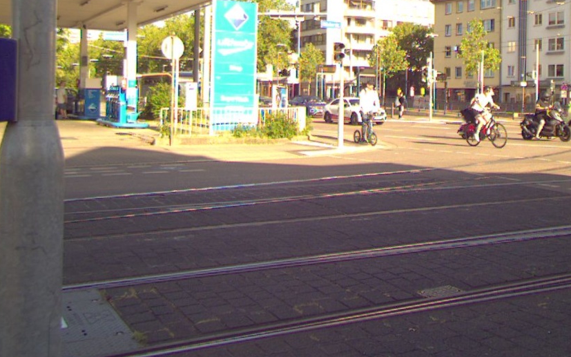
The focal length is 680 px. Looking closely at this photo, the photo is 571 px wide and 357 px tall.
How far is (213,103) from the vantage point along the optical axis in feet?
61.3

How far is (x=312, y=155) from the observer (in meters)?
15.3

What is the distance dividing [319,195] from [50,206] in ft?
10.7

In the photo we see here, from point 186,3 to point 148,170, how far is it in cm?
1620

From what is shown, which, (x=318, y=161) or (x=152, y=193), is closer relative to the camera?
(x=152, y=193)

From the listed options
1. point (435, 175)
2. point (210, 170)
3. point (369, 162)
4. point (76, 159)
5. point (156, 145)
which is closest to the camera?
point (435, 175)

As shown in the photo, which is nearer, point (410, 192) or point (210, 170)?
point (410, 192)

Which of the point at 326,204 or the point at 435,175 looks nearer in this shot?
the point at 326,204

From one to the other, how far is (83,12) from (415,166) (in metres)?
23.7

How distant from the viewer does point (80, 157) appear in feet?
48.6

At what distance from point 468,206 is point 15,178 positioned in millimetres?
7239

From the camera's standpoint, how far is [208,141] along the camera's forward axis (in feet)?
58.5

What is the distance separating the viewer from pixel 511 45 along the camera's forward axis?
253ft

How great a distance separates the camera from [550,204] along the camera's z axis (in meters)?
8.22

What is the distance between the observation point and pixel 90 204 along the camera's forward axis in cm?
818

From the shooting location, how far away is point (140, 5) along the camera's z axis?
28.7 metres

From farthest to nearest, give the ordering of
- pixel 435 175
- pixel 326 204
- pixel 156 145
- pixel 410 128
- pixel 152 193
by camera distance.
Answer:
pixel 410 128 → pixel 156 145 → pixel 435 175 → pixel 152 193 → pixel 326 204

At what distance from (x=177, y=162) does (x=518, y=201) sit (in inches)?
293

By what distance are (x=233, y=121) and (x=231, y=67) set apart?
5.80 feet

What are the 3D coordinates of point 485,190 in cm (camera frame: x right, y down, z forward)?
(277, 16, 935)

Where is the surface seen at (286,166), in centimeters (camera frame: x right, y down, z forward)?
(2, -25, 1296)

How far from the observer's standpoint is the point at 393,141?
1974cm

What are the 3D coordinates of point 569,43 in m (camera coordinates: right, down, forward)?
(30.28, -13.62, 69.53)
